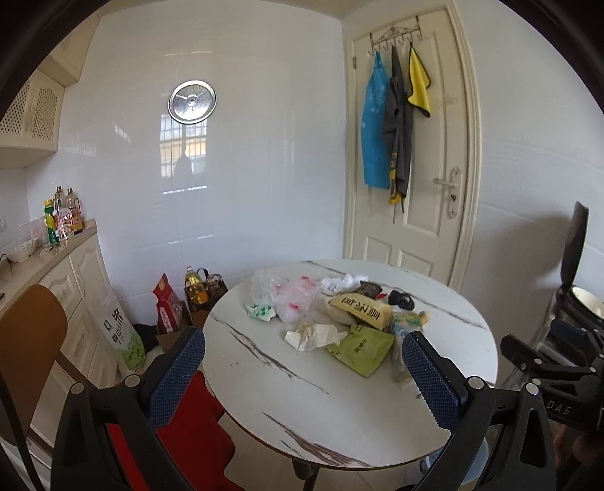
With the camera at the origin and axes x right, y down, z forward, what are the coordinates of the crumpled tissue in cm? (1.7, 11.7, 36.8)
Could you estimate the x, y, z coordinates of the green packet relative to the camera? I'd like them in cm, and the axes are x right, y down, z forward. (8.2, 12.7, 32.9)
